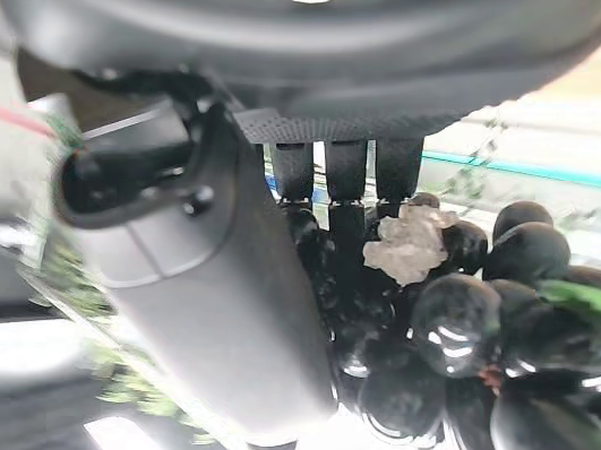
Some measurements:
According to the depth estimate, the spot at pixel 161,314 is 6 cm from the camera.
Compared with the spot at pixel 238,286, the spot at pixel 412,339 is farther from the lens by 2 cm.
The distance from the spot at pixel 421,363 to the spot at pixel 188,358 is 6 cm.
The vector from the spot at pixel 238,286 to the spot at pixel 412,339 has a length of 5 cm.
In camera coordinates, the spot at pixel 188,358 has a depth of 7 cm.
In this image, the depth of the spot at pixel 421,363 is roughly 8 cm.
